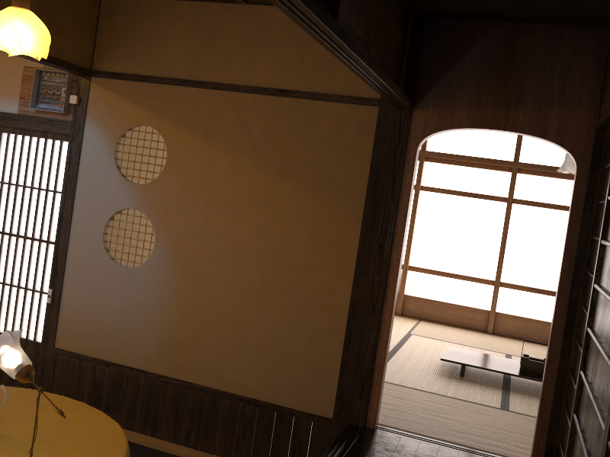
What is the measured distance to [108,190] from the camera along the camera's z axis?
15.8 feet

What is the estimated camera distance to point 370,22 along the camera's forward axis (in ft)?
10.6

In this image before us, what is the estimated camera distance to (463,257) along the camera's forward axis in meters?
12.2

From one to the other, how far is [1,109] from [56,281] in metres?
1.40

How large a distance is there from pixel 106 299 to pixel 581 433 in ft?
10.8

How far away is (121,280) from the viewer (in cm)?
480

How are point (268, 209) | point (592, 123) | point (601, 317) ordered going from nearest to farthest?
1. point (601, 317)
2. point (592, 123)
3. point (268, 209)

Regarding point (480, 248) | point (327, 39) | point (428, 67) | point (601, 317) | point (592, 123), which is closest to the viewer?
point (327, 39)

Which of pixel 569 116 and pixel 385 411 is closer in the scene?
pixel 569 116

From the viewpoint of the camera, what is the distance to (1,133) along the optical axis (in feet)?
16.8

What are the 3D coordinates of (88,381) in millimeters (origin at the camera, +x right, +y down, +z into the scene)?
(-1563, 1100, 4894)

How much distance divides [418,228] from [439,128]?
331 inches

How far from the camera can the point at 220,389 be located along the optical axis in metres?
4.59

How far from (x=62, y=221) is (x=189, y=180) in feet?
3.50

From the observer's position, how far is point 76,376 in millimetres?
4920

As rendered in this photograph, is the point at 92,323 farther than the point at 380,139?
Yes

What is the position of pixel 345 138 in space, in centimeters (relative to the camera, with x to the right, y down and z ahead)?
(25, -58, 429)

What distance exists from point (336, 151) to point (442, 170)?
837 centimetres

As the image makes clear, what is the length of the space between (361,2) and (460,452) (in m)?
2.68

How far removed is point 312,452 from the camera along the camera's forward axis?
4.39m

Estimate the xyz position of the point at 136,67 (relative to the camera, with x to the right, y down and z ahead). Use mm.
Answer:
(-1193, -1144, 4736)

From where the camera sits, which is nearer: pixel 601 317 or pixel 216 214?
pixel 601 317

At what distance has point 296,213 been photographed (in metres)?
4.40
